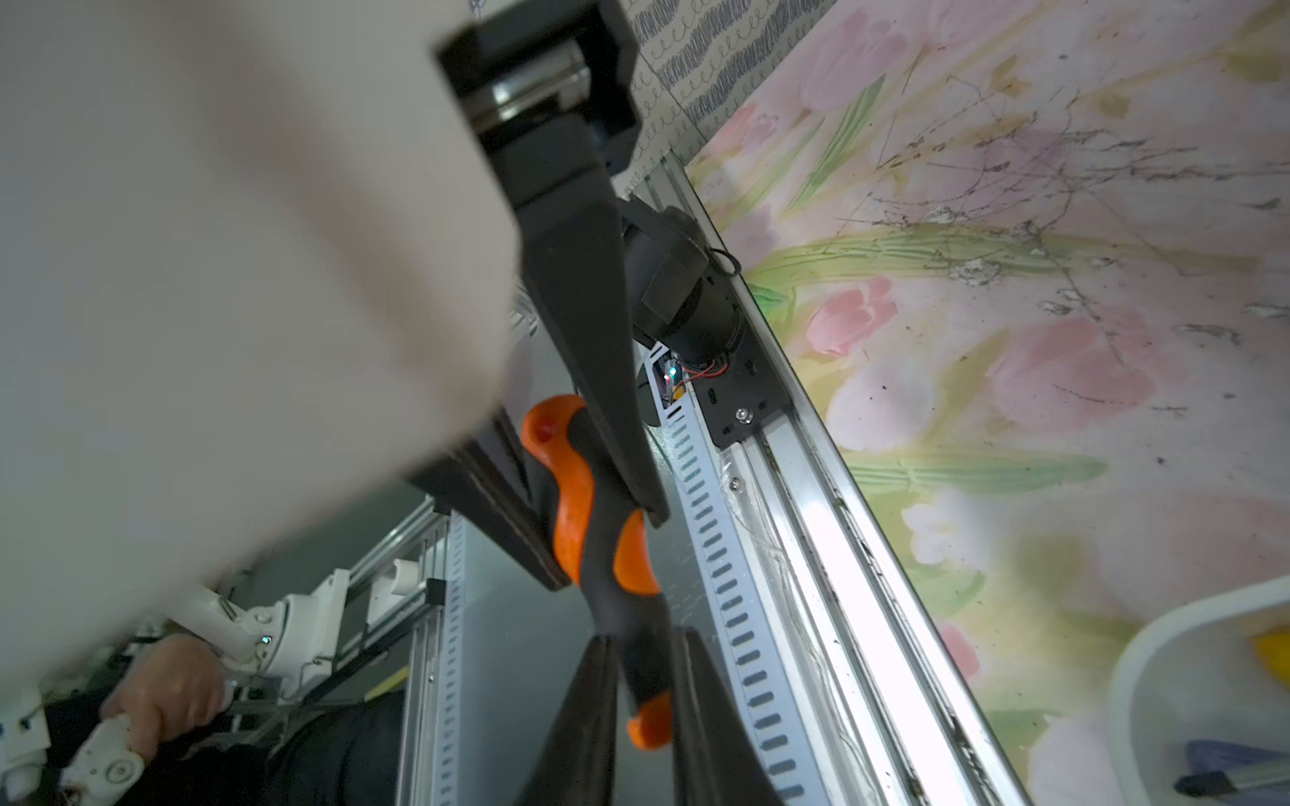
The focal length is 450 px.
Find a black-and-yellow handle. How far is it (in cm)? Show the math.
Position in the image: (598, 541)
Edges: (574, 581), (648, 560)
Size in the image = √((648 − 574)² + (581 − 560)²) = 77 px
True size ≈ 1.8 cm
Distance from the camera = focal length × true size / size in the image = 450 × 1.8 / 77 = 10.5 cm
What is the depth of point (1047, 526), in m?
0.227
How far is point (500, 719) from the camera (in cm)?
44.0
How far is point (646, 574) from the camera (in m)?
0.107
